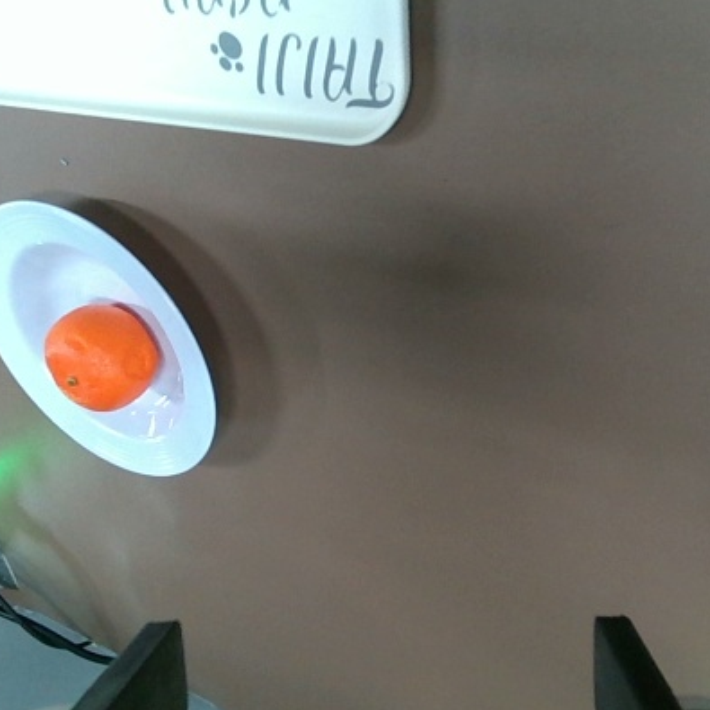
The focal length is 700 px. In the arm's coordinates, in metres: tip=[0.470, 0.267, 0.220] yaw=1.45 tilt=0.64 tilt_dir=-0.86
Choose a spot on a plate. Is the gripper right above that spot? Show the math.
Plate: at (44, 263)
Going straight down, the gripper lands at: (617, 270)
Error right in the picture ≈ -0.391 m
Error up in the picture ≈ -0.058 m
Picture right, in the arm's axes = (cos(yaw), sin(yaw)) = (cos(1.45), sin(1.45)) = (0.121, 0.993)
Picture up, in the arm's axes = (-sin(yaw), cos(yaw)) = (-0.993, 0.121)
Move = error right · picture right + error up · picture up = -0.391 · (0.121, 0.993) + (-0.058) · (-0.993, 0.121) = (0.010, -0.395) m
Target = tip + move = (0.470, 0.267) + (0.010, -0.395) = (0.480, -0.128) m
Length of the move = √(0.010² + (-0.395)²) = 0.395 m
Lined up (within 0.02 m)? 0.395 ≥ 0.02, so no
